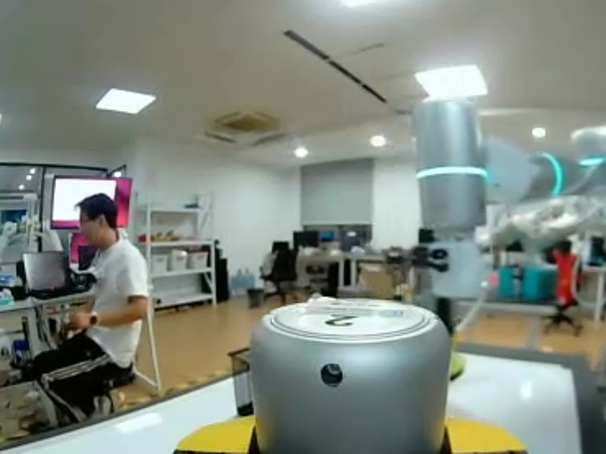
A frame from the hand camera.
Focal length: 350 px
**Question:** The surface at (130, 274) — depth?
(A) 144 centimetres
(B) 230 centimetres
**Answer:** A

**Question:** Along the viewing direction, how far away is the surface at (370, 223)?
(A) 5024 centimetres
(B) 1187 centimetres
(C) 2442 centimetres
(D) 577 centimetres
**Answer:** D

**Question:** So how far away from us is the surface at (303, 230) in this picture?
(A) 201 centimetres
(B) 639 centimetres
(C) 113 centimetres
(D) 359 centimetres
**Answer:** B

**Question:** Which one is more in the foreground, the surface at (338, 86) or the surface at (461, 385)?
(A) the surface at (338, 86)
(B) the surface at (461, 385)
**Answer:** B

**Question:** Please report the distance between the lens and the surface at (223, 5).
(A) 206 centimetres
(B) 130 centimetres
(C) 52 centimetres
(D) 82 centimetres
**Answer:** A

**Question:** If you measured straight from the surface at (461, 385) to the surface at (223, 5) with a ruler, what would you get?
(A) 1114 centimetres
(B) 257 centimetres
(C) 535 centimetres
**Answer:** B

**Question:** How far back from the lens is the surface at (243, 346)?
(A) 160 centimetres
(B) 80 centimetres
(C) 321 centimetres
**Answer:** C

